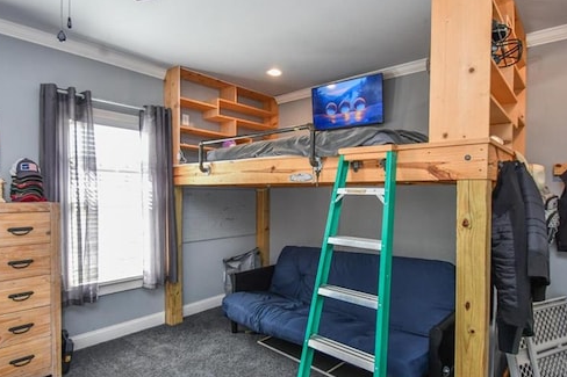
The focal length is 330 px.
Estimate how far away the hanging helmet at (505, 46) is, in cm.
196.8
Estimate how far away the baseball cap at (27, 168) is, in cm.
244.1
